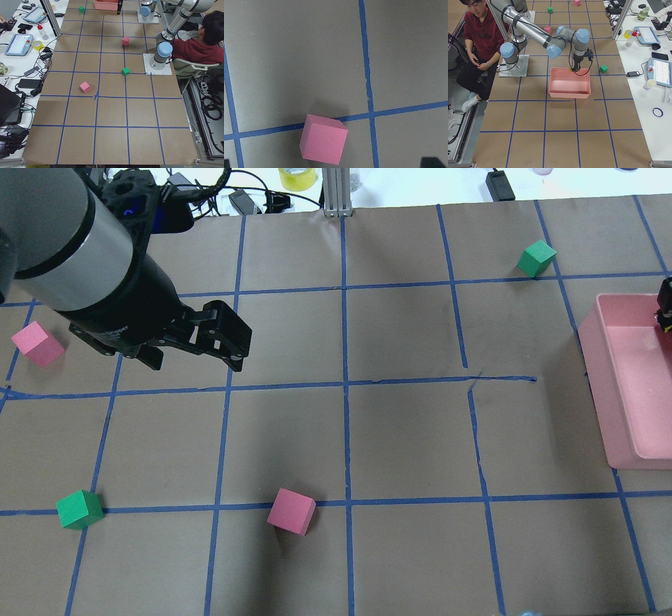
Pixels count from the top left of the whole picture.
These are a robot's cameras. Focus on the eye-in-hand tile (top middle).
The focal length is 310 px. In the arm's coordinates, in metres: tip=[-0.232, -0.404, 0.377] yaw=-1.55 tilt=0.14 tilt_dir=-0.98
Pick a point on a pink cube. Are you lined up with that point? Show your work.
Pink cube: at (323, 140)
Where the gripper would land: (287, 82)
Error right in the image ≈ 0.051 m
Error up in the image ≈ -0.084 m
Image right, in the arm's axes = (cos(yaw), sin(yaw)) = (cos(-1.55), sin(-1.55)) = (0.021, -1.000)
Image up, in the arm's axes = (-sin(yaw), cos(yaw)) = (1.000, 0.021)
Move = error right × image right + error up × image up = 0.051 × (0.021, -1.000) + (-0.084) × (1.000, 0.021) = (-0.083, -0.053) m
Goal = tip + move = (-0.232, -0.404) + (-0.083, -0.053) = (-0.315, -0.457) m
Length of the move = √((-0.083)² + (-0.053)²) = 0.098 m
Lined up (within 0.02 m)? 0.098 ≥ 0.02, so no
